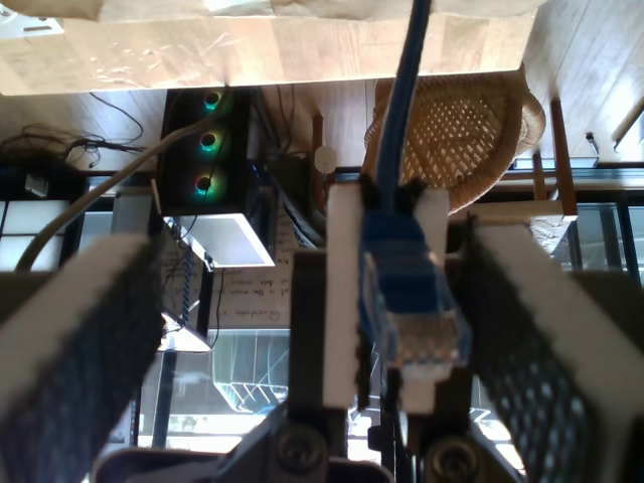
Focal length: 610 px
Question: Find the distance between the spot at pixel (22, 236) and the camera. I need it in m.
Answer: approx. 2.341 m

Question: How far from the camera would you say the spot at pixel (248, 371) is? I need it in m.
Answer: approx. 2.685 m

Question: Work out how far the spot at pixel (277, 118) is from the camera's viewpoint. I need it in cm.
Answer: approx. 207.2 cm

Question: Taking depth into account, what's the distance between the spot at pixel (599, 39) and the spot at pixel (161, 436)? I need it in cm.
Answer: approx. 201.5 cm

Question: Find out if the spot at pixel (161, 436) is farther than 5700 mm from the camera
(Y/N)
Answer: N

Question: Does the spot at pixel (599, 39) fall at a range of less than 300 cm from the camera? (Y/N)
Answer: Y

